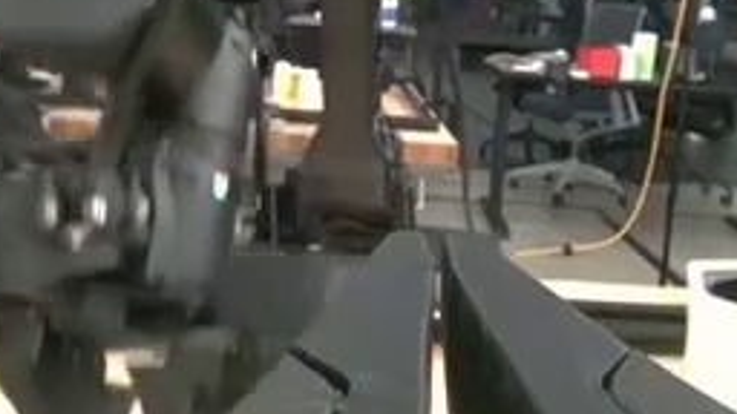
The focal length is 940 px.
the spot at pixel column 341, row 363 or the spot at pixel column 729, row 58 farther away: The spot at pixel column 729, row 58.
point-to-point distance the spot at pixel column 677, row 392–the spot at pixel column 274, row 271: 240 mm.
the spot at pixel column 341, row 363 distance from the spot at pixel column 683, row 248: 3956 mm.
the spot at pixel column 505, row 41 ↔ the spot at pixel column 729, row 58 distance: 1044 mm.
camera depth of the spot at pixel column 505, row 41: 4580 mm.
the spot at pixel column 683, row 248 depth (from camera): 3817 mm.
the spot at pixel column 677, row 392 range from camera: 70 mm.
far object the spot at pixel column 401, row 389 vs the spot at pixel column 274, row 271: The spot at pixel column 274, row 271.
